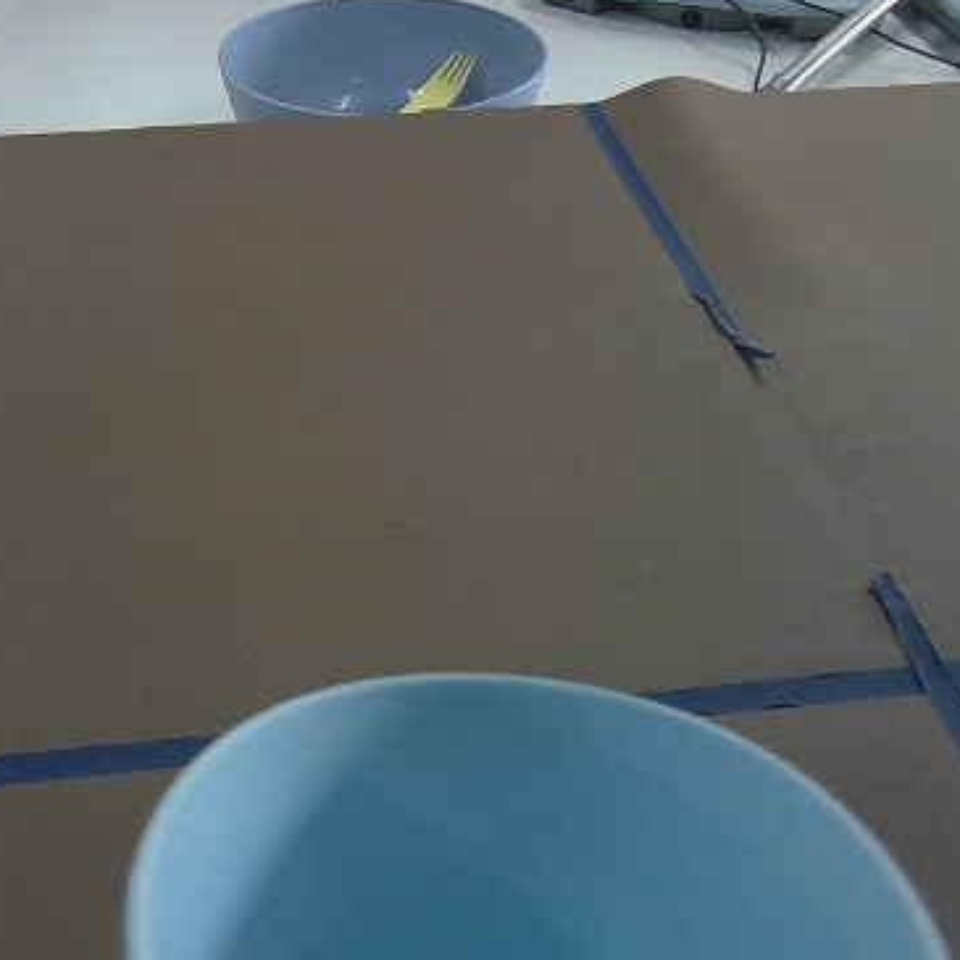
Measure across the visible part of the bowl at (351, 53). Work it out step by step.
Actual size ~ 19.6 cm
Edge pixels: (219, 62), (545, 46)
Size in the image = sqrt((545 - 219)**2 + (62 - 46)**2) = 326 px
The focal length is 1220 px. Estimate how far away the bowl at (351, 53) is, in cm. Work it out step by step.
Distance = focal length * actual size / size in the image = 1220 * 19.6 / 326 = 73.3 cm
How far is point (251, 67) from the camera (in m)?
0.748
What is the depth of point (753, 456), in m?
0.422
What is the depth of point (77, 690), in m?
0.345
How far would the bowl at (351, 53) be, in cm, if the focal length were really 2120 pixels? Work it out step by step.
Distance = focal length * actual size / size in the image = 2120 * 19.6 / 326 = 127.5 cm
